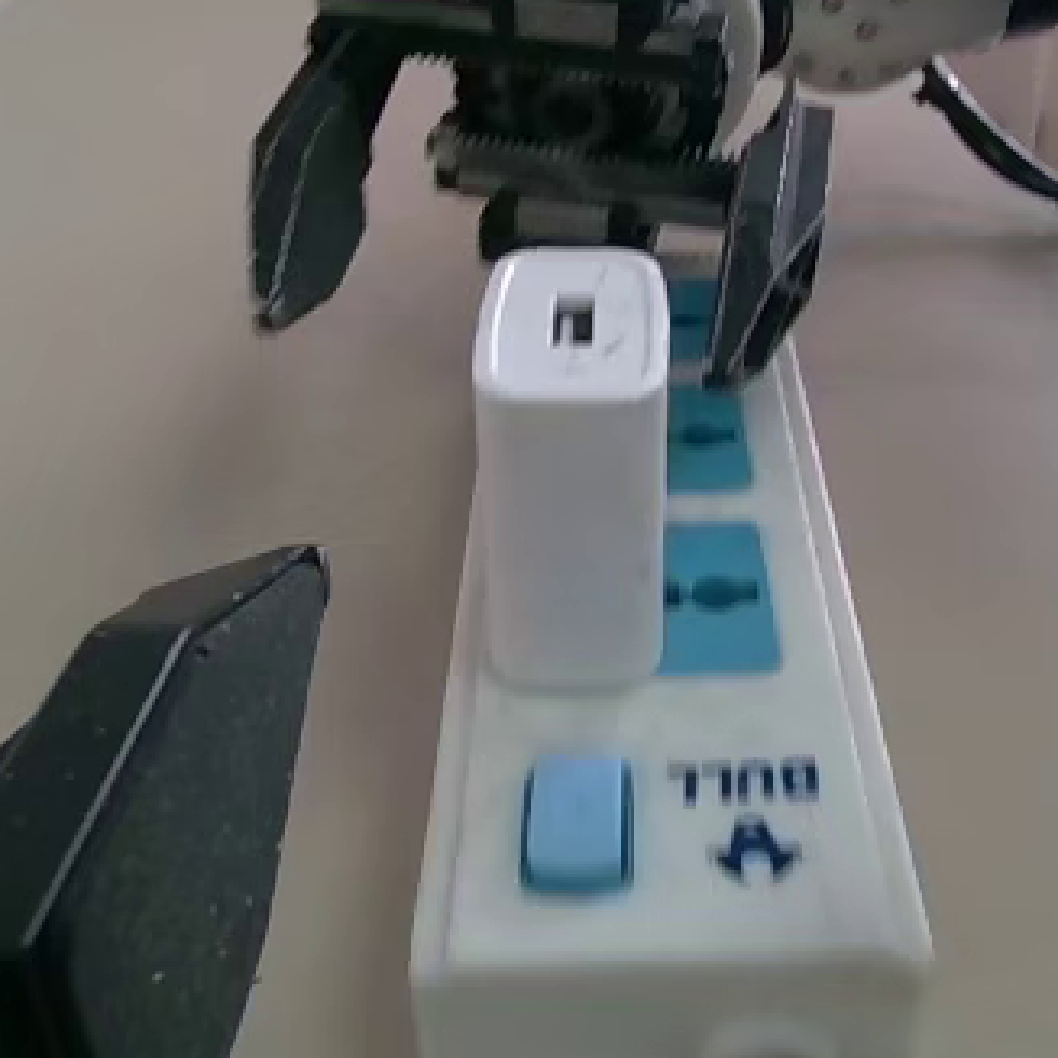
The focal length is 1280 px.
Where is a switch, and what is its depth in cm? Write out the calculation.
Location: (577, 820)
Opposite edges: (522, 825), (632, 825)
Size in the image = 632 - 522 = 110 px
Physical size ≈ 1.3 cm
Distance from the camera = focal length × physical size / size in the image = 1280 × 1.3 / 110 = 15.1 cm
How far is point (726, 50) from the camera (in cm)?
24.2
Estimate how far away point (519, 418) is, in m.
0.15
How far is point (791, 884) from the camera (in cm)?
14.6
